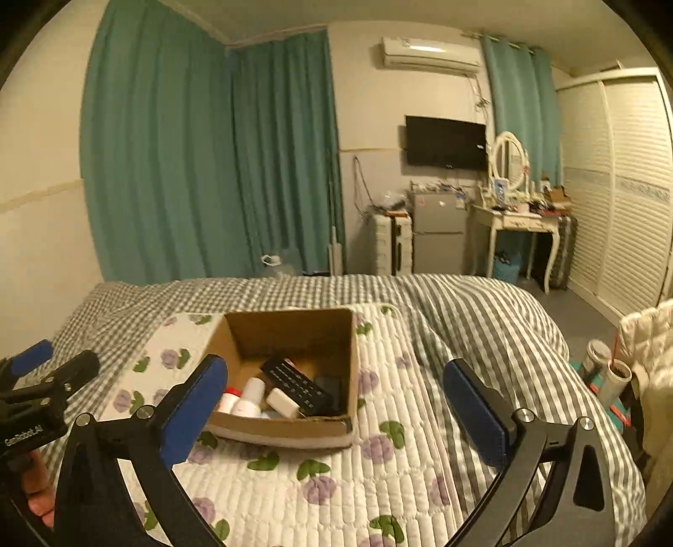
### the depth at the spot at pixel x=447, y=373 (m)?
That's 0.099 m.

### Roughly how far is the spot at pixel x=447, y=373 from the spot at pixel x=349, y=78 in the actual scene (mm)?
~2414 mm

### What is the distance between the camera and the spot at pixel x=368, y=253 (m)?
The camera is 2.309 m from the spot at pixel x=368, y=253.

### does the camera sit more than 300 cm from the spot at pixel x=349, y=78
nope

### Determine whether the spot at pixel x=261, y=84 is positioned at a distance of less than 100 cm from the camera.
nope

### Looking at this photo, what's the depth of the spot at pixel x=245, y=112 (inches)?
Depth: 75.1 in.

